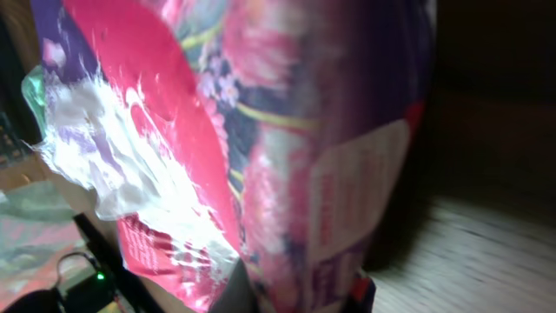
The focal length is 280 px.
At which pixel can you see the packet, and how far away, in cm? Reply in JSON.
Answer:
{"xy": [287, 130], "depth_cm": 5.9}

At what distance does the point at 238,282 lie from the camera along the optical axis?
64 millimetres

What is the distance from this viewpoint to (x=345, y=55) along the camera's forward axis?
5.5cm

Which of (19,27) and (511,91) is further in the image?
(19,27)

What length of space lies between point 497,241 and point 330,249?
52mm

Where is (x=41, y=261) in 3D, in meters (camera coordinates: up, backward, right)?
(-0.368, -0.969, -0.812)

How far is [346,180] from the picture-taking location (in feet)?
0.201

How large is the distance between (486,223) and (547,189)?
0.057 feet

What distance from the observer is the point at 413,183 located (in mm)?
88

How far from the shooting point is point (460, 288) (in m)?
0.091

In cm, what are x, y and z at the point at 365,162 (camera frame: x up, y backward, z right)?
(-0.2, -6.2, 2.0)

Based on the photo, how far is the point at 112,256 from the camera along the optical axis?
51.9 cm

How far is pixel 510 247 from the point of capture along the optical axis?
0.077 m

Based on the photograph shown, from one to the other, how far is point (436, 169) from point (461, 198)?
0.42 inches

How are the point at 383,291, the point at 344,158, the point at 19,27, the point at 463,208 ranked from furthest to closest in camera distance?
the point at 19,27
the point at 383,291
the point at 463,208
the point at 344,158

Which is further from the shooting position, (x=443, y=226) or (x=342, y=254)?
(x=443, y=226)

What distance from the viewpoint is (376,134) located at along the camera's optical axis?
0.061m
